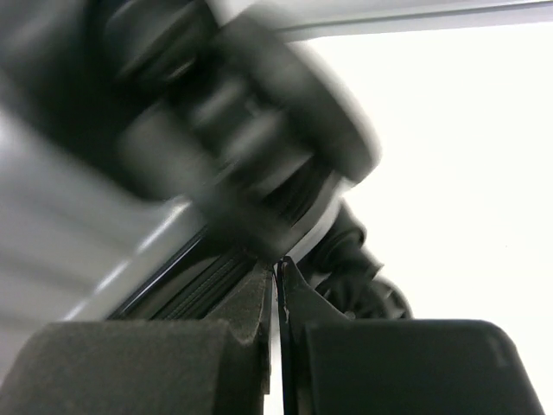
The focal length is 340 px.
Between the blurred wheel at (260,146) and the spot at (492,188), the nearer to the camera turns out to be the blurred wheel at (260,146).
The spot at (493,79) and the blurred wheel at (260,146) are 25.9 centimetres apart.
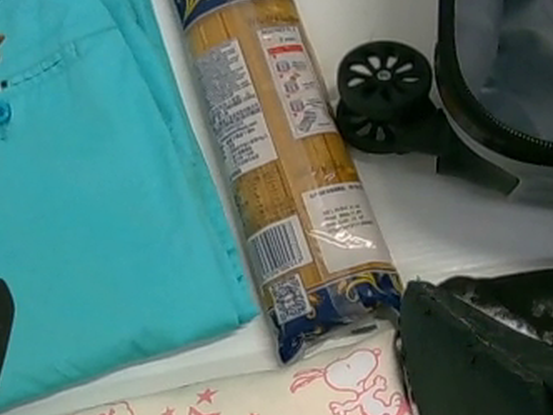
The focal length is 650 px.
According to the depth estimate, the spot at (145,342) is 34.9 centimetres from the camera.
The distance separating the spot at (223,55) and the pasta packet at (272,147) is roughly 7.2 centimetres.
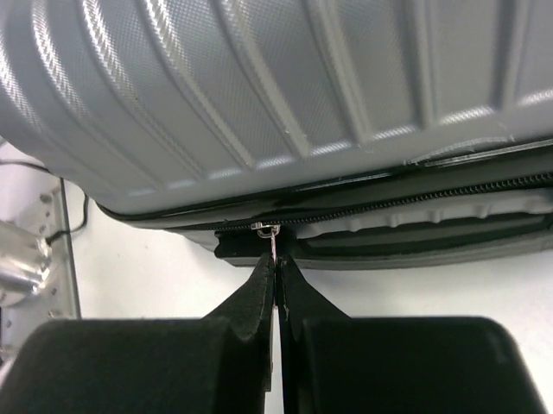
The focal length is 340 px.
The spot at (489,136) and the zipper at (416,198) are 3.7 centimetres apart.
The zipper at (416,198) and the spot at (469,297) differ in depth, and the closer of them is the zipper at (416,198).
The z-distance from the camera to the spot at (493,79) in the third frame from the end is 27.7 centimetres.
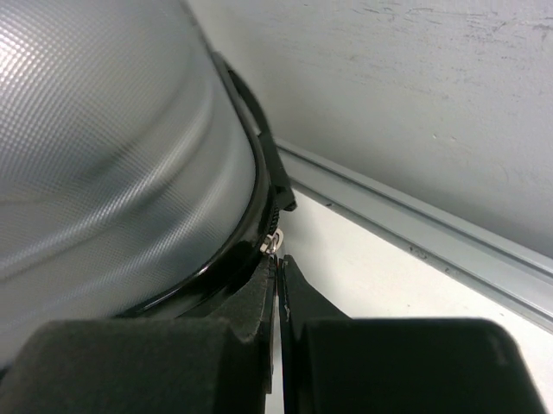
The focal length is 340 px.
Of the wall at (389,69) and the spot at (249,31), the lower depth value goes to the wall at (389,69).
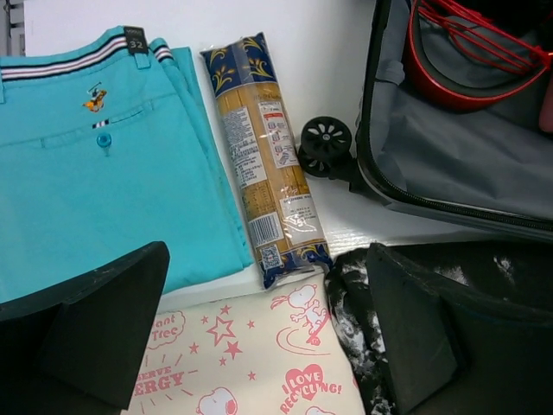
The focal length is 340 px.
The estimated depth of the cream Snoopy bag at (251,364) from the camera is 30.0 centimetres.
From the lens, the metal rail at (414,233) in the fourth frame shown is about 26.6 centimetres away.
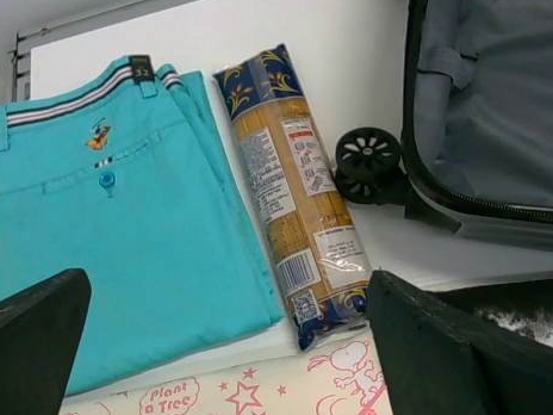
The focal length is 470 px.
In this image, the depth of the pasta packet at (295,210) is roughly 39.2 centimetres.
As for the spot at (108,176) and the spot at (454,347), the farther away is the spot at (108,176).
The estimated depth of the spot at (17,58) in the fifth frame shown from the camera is 37.0 centimetres.
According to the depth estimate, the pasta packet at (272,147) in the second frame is 37.7 centimetres from the camera.
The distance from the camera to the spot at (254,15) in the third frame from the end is 30.5 centimetres.
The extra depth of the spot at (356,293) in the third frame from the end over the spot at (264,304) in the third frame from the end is 15.2 centimetres.
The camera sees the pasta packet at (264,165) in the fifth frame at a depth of 35.7 centimetres.
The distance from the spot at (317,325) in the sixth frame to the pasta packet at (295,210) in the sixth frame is 9.6 centimetres.
